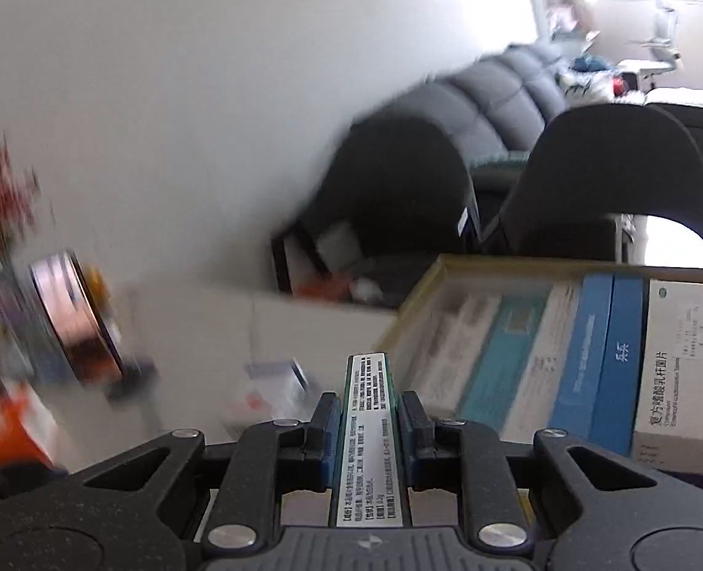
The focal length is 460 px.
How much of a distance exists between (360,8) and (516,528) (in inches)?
60.25

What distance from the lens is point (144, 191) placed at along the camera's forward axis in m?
0.87

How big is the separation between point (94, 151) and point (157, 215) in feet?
0.64

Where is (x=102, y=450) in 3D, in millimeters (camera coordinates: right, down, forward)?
(-307, 199, 481)

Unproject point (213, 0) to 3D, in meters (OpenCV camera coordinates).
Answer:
(-0.328, -0.665, 0.897)

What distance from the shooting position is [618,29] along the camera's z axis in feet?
10.86

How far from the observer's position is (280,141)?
113.0cm

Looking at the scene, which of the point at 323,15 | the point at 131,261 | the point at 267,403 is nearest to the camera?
the point at 267,403

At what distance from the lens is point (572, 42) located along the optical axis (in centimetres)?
300.5

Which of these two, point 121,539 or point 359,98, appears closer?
point 121,539

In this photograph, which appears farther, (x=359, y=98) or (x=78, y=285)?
(x=359, y=98)

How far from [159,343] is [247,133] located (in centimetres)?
59.0

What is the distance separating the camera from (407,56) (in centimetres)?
151.2

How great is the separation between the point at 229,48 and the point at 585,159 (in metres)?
0.83

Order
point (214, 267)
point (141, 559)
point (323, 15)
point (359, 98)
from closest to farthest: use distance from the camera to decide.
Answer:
point (141, 559), point (214, 267), point (323, 15), point (359, 98)

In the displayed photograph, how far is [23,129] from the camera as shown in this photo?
2.094 feet

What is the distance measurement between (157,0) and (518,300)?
0.94 meters

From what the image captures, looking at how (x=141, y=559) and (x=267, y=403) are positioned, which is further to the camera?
(x=267, y=403)

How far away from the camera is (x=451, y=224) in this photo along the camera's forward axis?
1.18 meters

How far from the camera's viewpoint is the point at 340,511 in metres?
0.08

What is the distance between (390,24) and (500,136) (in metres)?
0.59

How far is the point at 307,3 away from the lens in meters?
1.12

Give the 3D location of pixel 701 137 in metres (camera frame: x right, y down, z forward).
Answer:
(2.094, -0.911, 2.086)
